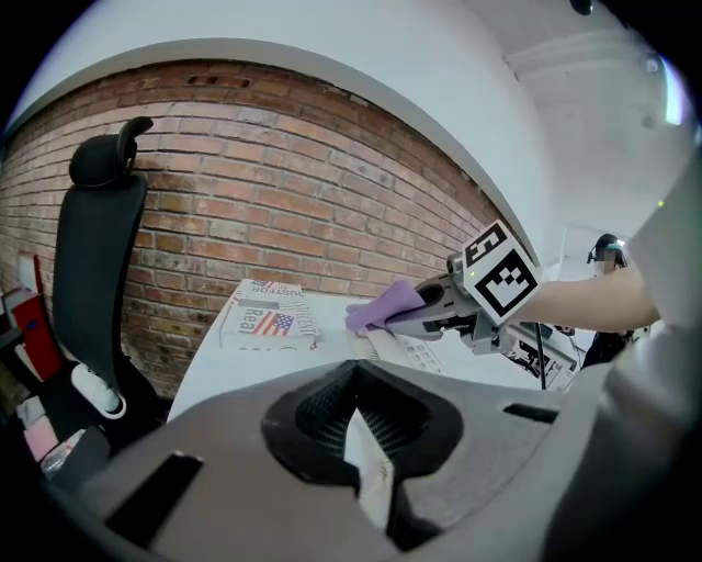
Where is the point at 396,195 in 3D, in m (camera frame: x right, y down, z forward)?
(0.164, -0.314, 0.572)

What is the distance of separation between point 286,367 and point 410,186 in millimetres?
698

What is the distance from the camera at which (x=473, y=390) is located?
0.181 ft

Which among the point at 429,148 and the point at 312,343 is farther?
the point at 429,148

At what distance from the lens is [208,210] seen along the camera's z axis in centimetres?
36.3

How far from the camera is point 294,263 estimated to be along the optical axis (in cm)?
51.1

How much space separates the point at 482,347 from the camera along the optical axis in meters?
0.184

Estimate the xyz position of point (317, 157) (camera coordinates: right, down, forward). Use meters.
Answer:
(-0.107, -0.372, 0.433)

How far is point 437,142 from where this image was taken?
497mm

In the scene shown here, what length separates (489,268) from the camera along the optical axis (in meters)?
0.126

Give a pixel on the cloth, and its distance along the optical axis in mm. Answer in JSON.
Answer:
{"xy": [384, 307], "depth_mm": 222}

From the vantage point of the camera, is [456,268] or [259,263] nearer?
[456,268]

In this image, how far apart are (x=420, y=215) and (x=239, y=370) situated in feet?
2.455

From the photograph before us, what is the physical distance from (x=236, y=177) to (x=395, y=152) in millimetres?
538

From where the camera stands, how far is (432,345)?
41.3cm

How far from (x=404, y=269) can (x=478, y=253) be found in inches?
21.51

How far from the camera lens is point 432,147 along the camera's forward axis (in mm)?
559

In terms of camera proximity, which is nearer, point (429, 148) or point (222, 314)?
point (222, 314)
